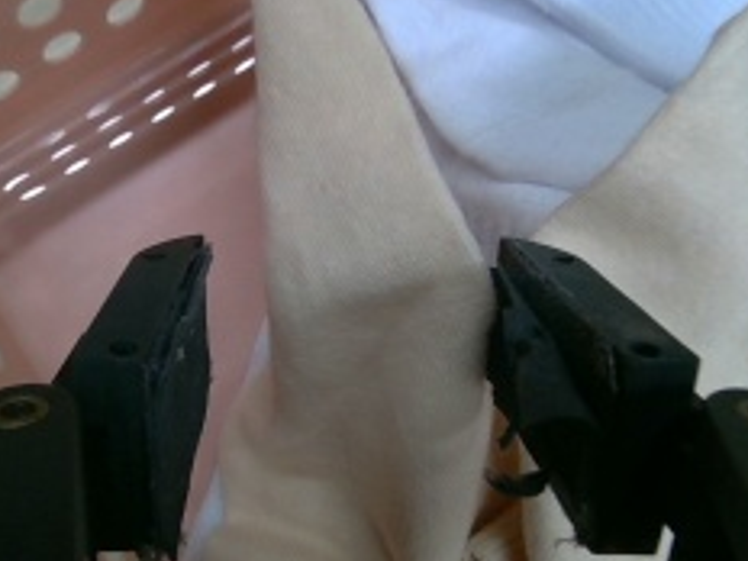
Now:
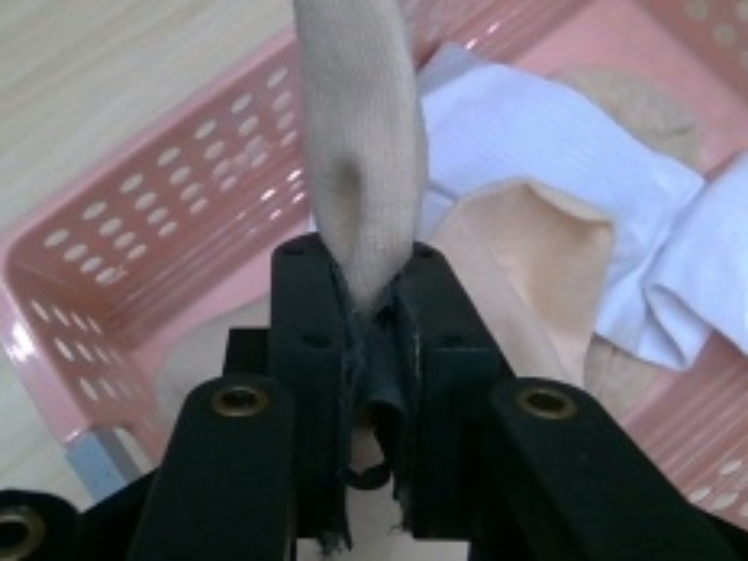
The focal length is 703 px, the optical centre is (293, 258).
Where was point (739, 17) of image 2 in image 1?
out of view
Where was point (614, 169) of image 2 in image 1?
out of view
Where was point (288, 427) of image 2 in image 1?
on the gripper
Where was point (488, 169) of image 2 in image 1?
out of view
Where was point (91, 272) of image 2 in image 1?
out of view
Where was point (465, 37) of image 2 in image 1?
out of view
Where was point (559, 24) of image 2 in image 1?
out of view
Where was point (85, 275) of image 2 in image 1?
out of view
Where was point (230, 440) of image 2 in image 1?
on the gripper
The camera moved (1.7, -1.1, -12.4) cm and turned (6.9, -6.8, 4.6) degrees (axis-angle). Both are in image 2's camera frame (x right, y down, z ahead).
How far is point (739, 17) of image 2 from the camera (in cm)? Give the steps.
In image 1: out of view, so can't triangulate
Estimated depth ≈ 26.9 cm
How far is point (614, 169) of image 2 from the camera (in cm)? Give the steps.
In image 1: out of view, so can't triangulate
Estimated depth ≈ 26.8 cm
